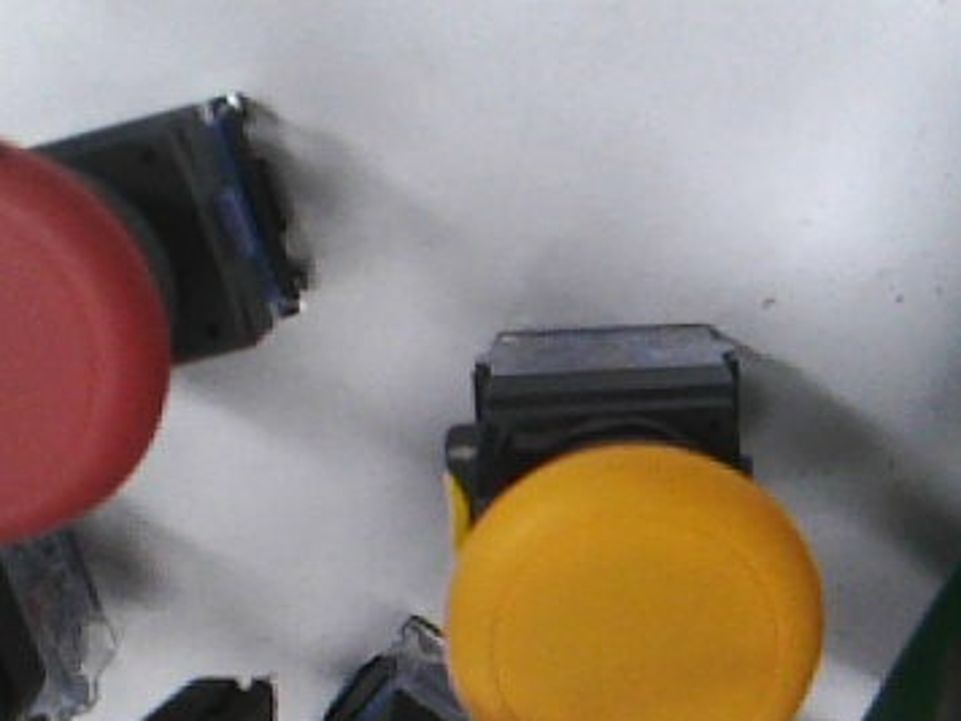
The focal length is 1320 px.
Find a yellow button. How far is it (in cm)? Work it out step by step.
Location: (635, 611)
Edge pixels: (449, 622), (821, 622)
Size in pixels = 821 - 449 = 372 px
Actual size: about 3.7 cm
Distance = focal length * actual size / size in pixels = 1320 * 3.7 / 372 = 13.1 cm
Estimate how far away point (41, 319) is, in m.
0.12
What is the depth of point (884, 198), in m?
0.20
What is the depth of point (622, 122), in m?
0.19
